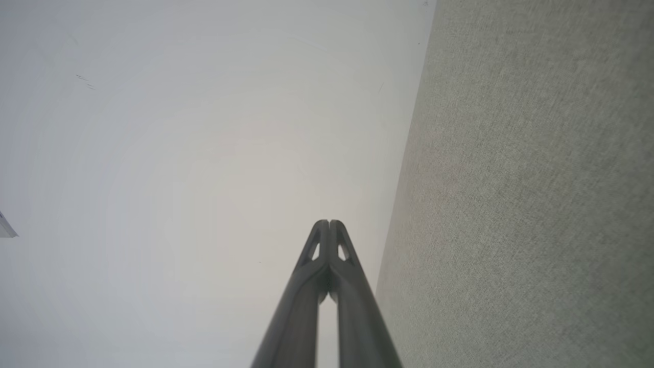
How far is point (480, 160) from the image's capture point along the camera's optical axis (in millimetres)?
197

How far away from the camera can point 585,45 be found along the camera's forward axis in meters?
0.118

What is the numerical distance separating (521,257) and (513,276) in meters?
0.017

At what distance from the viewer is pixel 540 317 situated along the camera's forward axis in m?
0.147

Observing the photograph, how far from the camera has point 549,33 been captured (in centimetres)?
13.8

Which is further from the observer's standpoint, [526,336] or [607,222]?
[526,336]

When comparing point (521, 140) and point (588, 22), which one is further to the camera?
point (521, 140)

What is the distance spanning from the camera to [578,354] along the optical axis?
123mm

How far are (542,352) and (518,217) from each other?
0.082 meters

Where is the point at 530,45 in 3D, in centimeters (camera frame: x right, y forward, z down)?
(12.7, 15.2, -8.6)

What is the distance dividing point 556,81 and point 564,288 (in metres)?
0.115

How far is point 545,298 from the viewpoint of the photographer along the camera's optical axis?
14.4 centimetres

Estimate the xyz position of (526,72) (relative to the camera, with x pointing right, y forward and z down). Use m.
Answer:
(0.127, 0.156, -0.071)

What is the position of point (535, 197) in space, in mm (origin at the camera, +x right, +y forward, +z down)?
(127, 151, 8)

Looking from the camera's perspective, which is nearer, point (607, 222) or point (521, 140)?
point (607, 222)

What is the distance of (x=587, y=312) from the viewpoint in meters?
0.119

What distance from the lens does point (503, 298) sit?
177 mm

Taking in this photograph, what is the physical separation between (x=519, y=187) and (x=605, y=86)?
0.235ft

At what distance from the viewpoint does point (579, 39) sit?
0.121 metres

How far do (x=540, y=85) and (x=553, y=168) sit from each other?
0.051 m

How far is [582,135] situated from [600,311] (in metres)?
0.087
